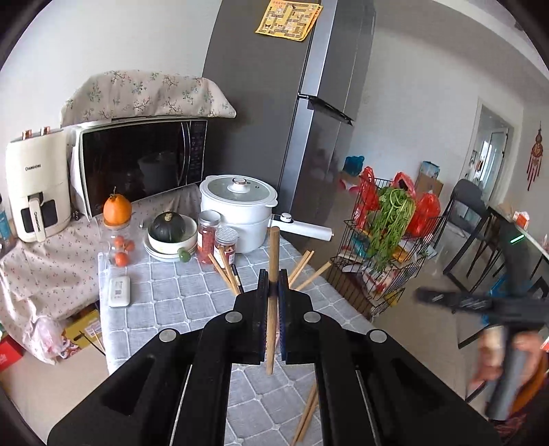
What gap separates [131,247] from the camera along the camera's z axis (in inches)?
20.66

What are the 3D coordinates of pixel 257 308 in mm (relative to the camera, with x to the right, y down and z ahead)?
(-7, 36, 84)

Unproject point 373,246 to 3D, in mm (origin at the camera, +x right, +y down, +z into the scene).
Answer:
(294, 65, 579)

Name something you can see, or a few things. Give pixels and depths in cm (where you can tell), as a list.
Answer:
- microwave (140, 164): 52.6 cm
- grey checked table (164, 302): 42.8 cm
- white remote (119, 291): 38.7 cm
- dark squash (168, 227): 52.8 cm
- white pot (240, 205): 54.6 cm
- wooden chopstick (273, 250)

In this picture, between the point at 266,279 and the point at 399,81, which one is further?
the point at 399,81

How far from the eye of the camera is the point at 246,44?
2.128 ft

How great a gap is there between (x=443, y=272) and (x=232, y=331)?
6.415ft

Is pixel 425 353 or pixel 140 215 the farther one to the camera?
pixel 425 353

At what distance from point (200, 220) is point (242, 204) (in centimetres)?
11.7

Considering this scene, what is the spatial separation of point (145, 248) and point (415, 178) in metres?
2.97

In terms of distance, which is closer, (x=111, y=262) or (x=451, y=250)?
(x=111, y=262)

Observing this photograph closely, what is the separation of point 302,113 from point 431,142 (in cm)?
248.1

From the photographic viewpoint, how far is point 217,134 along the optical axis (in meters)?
0.89

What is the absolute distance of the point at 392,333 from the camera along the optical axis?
80.4cm

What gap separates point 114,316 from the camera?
1.121ft

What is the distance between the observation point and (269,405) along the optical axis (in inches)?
10.91

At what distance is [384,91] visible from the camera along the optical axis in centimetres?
213.5

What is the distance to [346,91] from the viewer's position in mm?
856
